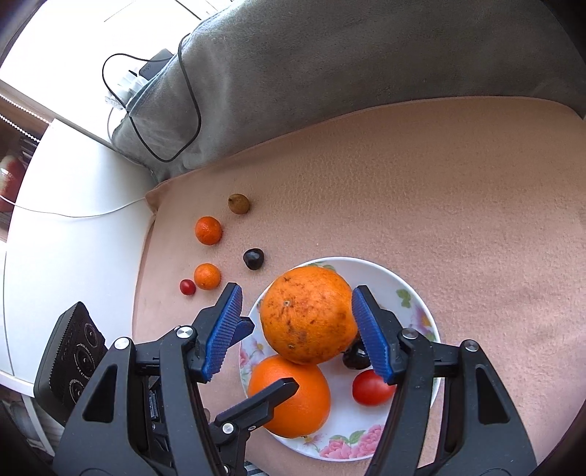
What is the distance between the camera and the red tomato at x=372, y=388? 12.3 centimetres.
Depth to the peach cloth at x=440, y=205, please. 16.7 centimetres.
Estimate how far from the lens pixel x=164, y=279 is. 37.9 centimetres.
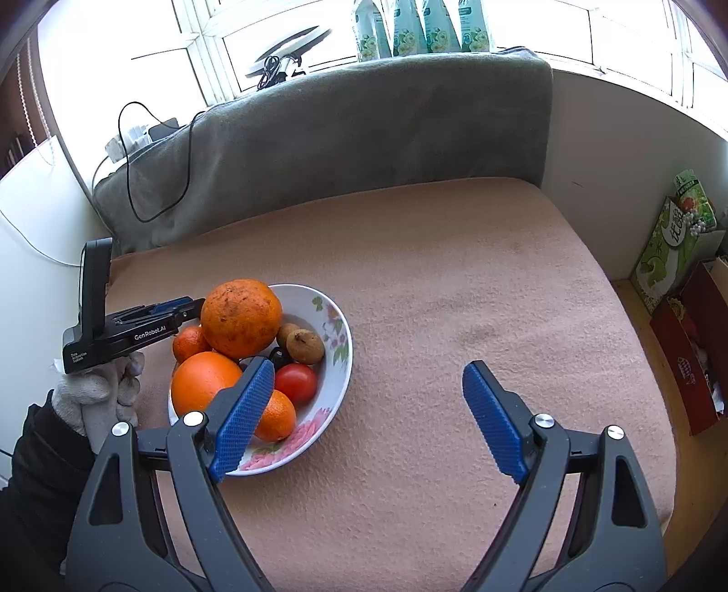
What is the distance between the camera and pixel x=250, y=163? 32.3 centimetres.
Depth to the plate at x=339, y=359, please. 19.5 centimetres.
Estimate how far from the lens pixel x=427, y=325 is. 22.9 centimetres.
